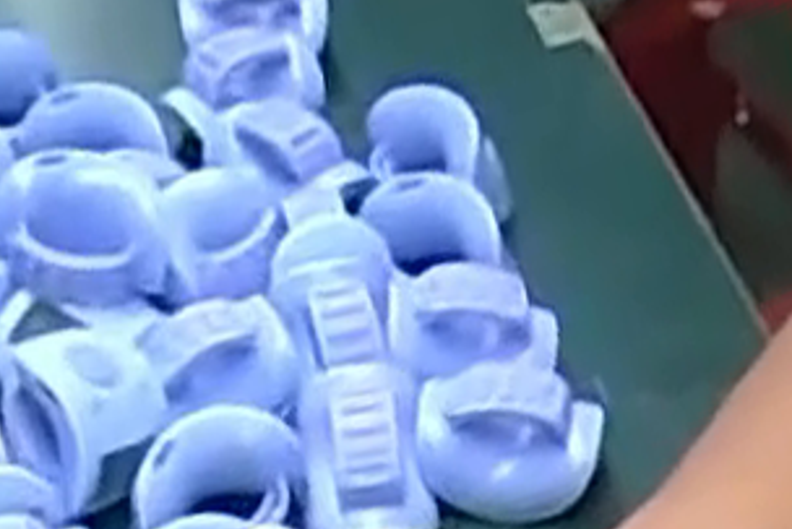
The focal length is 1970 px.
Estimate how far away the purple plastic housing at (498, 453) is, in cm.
44.8
